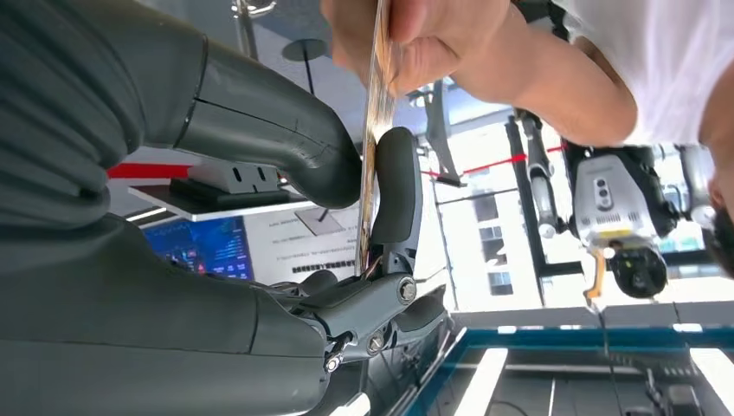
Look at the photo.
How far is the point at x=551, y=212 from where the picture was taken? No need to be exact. It's 1.6 m away.
